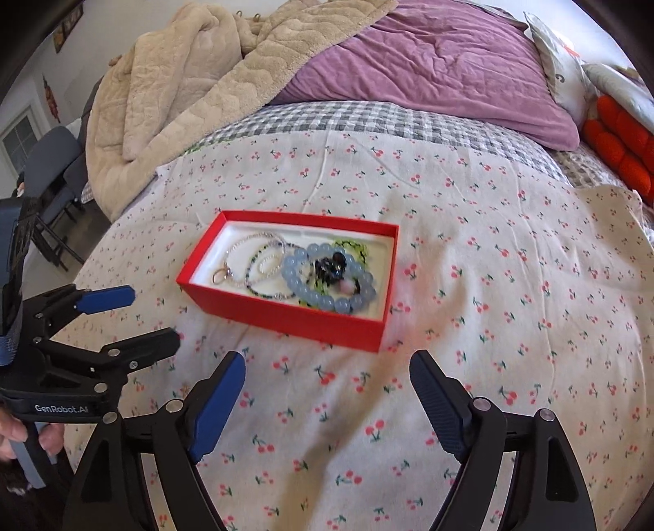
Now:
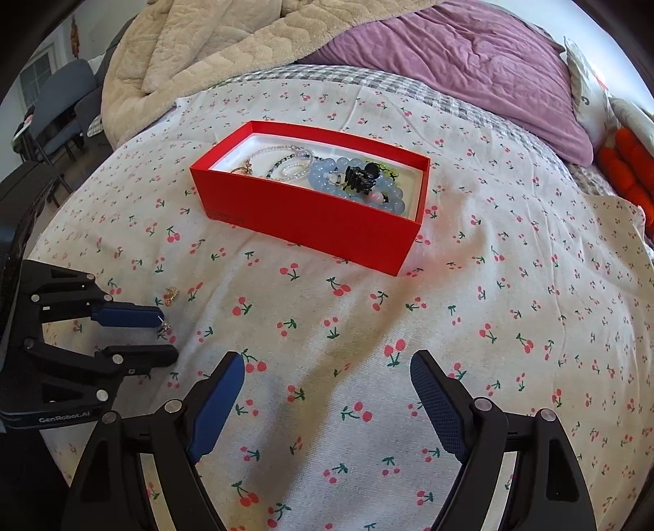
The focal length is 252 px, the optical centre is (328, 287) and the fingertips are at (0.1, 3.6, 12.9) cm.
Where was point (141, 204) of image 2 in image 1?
[143, 300]
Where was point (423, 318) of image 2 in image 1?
[399, 398]
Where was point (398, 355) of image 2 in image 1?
[378, 432]
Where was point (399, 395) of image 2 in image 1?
[383, 461]
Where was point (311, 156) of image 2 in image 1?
[283, 244]
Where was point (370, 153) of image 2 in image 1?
[338, 229]
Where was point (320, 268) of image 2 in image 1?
[307, 359]
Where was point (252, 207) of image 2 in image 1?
[239, 311]
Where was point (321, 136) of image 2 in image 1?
[290, 219]
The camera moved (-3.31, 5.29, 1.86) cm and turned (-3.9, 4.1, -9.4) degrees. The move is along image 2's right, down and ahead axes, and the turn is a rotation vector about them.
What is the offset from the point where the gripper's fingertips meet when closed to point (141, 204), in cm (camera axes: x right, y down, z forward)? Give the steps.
Same point in image 1: (143, 300)
Lens distortion: too large to triangulate
Depth by eye ≈ 20.9 cm
Right of the camera ≈ -20.5 cm
Down from the camera ≈ -9.1 cm
Offset = (right, down, depth) - fingertips = (-20.5, -9.1, 20.9) - (0.1, 3.6, 12.9) = (-20.6, -12.7, 8.0) cm
Between the fingers? no
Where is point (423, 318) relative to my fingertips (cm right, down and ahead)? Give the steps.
Same point in image 1: (399, 398)
Lens distortion: too large to triangulate
Depth by eye ≈ 14.8 cm
Right of the camera ≈ 5.9 cm
Down from the camera ≈ 1.9 cm
Offset = (right, down, depth) - fingertips = (5.9, 1.9, 14.8) - (0.1, 3.6, 12.9) = (5.8, -1.7, 1.9) cm
Between the fingers? no
